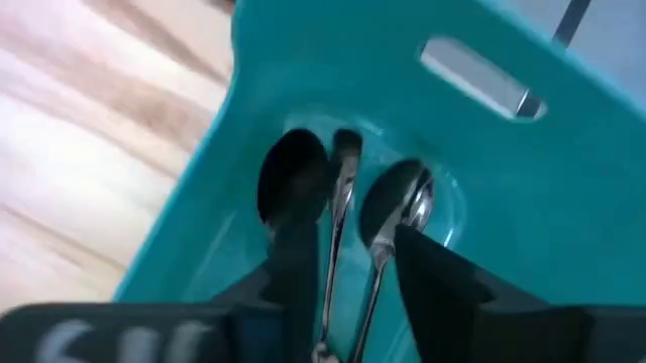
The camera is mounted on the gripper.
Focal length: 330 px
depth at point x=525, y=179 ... 175mm
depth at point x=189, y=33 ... 205mm
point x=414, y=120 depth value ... 192mm
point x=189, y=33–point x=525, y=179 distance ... 217mm
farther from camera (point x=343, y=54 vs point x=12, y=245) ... point x=12, y=245
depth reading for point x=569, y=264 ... 156mm
